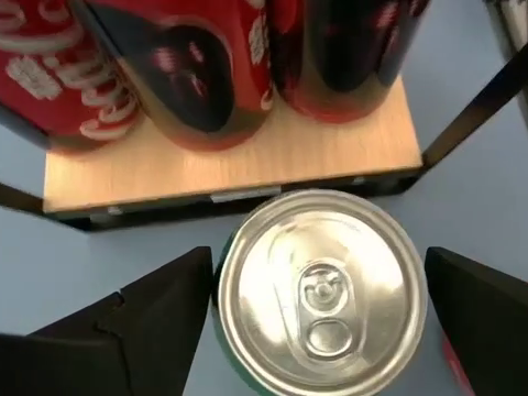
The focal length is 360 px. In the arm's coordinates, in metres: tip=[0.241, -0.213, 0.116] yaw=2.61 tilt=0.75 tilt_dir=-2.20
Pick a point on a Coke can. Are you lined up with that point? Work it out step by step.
Coke can: pixel (15, 43)
Going straight down, the gripper lands at: (320, 263)
Gap right in the image ≈ -0.097 m
Gap up in the image ≈ 0.065 m
Image right, in the arm's axes = (cos(yaw), sin(yaw)) = (cos(2.61), sin(2.61)) = (-0.862, 0.507)
Image up, in the arm's axes = (-sin(yaw), cos(yaw)) = (-0.507, -0.862)
Move = gap right · image right + gap up · image up = -0.097 · (-0.862, 0.507) + 0.065 · (-0.507, -0.862) = (0.051, -0.105) m
New position = tip + move = (0.241, -0.213) + (0.051, -0.105) = (0.292, -0.318) m
Distance to move = √(0.051² + (-0.105)²) = 0.117 m
Lined up (within 0.02 m)? 0.117 ≥ 0.02, so no
